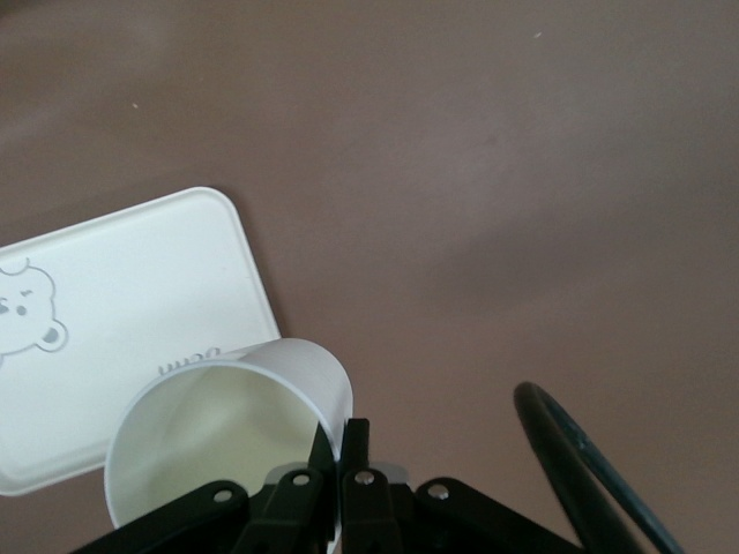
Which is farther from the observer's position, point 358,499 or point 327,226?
point 327,226

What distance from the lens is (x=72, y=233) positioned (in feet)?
1.33

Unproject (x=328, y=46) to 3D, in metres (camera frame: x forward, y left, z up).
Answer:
(0.412, 0.041, 0.215)

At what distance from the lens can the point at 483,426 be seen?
1.491 feet

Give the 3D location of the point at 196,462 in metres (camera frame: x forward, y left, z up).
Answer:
(0.178, 0.070, -0.074)

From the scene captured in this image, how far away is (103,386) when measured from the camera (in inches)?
16.63

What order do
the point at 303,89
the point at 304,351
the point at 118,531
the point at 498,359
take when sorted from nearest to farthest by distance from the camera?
the point at 118,531, the point at 304,351, the point at 303,89, the point at 498,359

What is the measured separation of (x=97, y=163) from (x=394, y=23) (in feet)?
0.99

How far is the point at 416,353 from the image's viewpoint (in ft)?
1.45

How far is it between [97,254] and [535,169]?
0.42m

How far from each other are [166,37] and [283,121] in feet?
0.42

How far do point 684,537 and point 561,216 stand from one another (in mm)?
377

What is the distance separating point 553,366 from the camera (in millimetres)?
454

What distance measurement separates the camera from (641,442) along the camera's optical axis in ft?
1.54

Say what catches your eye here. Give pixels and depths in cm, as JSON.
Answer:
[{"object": "tray", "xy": [128, 299], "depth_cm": 41.7}]

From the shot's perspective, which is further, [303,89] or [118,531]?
[303,89]

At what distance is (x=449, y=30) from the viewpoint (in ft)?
1.37

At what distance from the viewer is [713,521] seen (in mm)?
482
